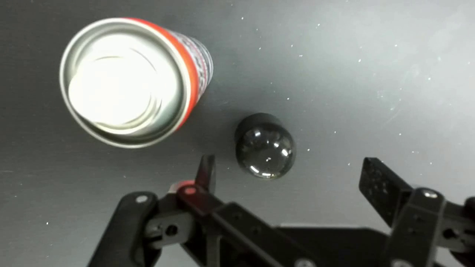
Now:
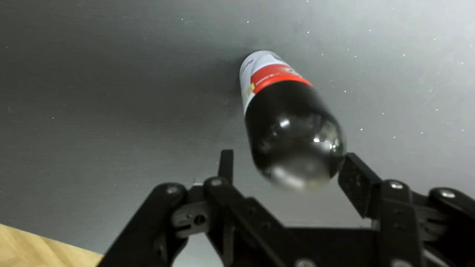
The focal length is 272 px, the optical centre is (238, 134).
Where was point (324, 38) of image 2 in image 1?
[264, 30]
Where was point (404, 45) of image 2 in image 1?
[360, 50]
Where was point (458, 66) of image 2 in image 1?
[424, 83]
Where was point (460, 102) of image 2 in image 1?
[427, 128]
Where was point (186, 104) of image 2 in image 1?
hidden
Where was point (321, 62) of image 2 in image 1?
[260, 60]
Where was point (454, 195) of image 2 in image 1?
on the gripper
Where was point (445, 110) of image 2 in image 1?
[410, 135]
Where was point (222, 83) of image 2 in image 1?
hidden
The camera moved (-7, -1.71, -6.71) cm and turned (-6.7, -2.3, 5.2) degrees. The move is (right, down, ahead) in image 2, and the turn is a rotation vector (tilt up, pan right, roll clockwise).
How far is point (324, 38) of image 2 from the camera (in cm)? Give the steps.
Same point in image 1: (264, 30)
Lens distortion: small
Corrected for the turn = (264, 30) rotated by (6.7, 2.3, -5.2) degrees = (265, -11)
Parallax in x = 265 - 324 = -59 px
Pixels from centre = 265 - 238 = 27 px
Depth = (focal length × move right - pixels from centre × move ahead) / parallax = (272 × (-7) - 27 × (-6.71)) / (-59) = (-1904 - (-181.17)) / (-59) = -1722.83 / (-59) = 29.2 cm
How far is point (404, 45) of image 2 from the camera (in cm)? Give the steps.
Same point in image 1: (360, 50)
Lens distortion: small
Corrected for the turn = (360, 50) rotated by (6.7, 2.3, -5.2) degrees = (369, -1)
Parallax in y = -1 - 45 = -46 px
Pixels from centre = -1 - 134 = -135 px
Depth = (focal length × move down - pixels from centre × move ahead) / parallax = (272 × (-1.71) - (-135) × (-6.71)) / (-46) = (-465.12 - 905.85) / (-46) = -1370.97 / (-46) = 29.8 cm
